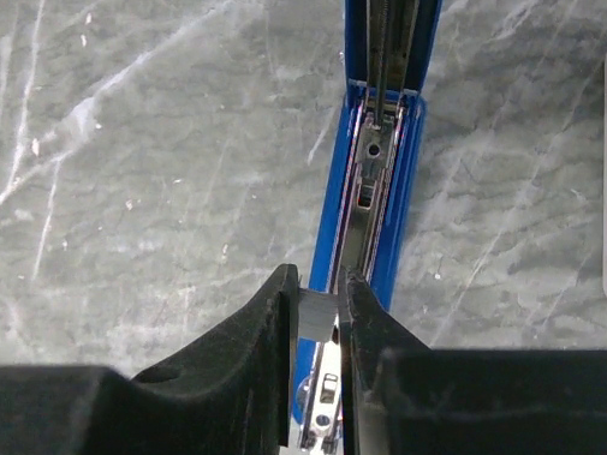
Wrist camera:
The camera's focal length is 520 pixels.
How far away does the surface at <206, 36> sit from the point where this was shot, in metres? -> 0.212
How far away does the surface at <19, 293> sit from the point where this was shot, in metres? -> 0.257
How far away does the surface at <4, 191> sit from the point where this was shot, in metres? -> 0.246
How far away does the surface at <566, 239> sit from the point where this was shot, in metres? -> 0.201
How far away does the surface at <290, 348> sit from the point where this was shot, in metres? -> 0.120
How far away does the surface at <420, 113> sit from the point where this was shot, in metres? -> 0.195
